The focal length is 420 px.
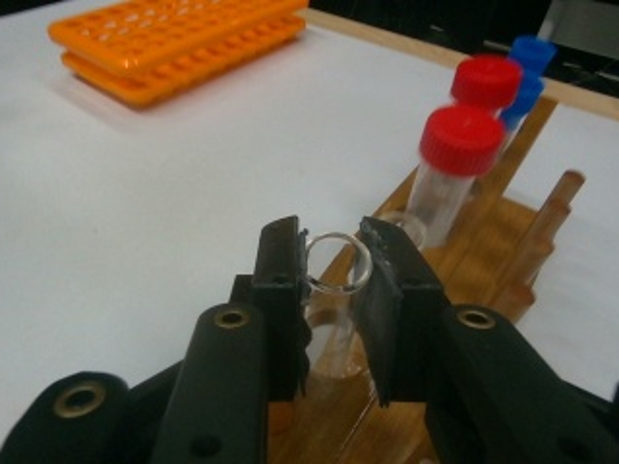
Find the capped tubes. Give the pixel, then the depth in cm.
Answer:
(459, 174), 11.6 cm

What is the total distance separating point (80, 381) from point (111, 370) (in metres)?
0.157

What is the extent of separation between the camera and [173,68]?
1.211 feet

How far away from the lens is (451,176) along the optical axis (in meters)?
0.117

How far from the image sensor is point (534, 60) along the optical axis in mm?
171

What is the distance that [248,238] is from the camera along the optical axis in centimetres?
26.0

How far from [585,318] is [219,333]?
0.235 m

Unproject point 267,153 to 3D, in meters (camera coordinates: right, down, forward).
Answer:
(-0.033, -0.061, 0.324)

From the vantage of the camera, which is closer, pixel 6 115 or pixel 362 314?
pixel 362 314

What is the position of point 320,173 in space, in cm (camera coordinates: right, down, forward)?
(0.7, -4.3, 31.1)

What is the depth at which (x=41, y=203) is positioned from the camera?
0.891ft

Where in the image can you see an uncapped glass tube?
[335, 281]

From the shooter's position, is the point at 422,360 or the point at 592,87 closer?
the point at 422,360

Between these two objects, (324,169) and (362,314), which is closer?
(362,314)

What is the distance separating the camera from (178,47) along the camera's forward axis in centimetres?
34.8

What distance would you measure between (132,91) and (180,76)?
0.155 feet

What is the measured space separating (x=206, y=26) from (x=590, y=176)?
1.137 ft

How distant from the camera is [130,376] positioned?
7.66 inches

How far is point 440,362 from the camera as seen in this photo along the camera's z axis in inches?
2.82
